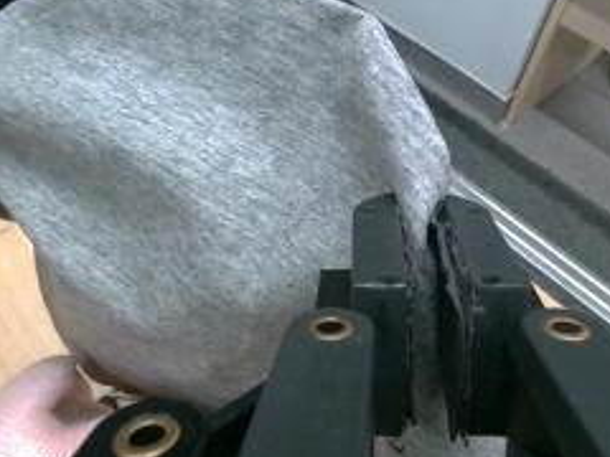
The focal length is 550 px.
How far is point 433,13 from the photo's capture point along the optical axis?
1.462 metres

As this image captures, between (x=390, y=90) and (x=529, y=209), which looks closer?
(x=390, y=90)

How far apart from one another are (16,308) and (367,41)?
34.7 cm

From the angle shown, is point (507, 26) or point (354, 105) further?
point (507, 26)

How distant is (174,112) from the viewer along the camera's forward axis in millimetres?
141

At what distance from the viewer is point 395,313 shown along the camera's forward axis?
0.078 m

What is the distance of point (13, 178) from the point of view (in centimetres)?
17.1

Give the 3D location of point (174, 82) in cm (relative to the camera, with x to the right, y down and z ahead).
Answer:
(-3.3, -3.7, 14.3)

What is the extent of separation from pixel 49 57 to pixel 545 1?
130.8 cm

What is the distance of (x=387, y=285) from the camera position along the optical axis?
3.07 inches

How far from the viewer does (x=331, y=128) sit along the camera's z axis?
0.129 m

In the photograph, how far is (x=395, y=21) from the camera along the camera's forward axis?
1579mm

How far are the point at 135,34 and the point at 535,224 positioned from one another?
1.244 metres

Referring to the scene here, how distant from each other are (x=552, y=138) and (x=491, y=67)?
261 mm

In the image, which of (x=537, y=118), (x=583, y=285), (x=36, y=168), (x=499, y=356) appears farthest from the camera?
(x=537, y=118)

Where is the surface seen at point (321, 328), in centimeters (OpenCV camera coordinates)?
(0.2, 1.3, 7.2)

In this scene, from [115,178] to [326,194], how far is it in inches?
2.48

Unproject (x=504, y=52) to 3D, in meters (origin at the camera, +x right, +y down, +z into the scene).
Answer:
(0.512, -0.454, 1.350)

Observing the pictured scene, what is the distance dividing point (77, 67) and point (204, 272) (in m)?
0.067

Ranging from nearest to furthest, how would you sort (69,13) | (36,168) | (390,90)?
(390,90), (69,13), (36,168)

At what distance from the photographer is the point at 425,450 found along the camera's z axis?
0.095m

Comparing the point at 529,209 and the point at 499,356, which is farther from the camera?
the point at 529,209

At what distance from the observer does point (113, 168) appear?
0.507ft
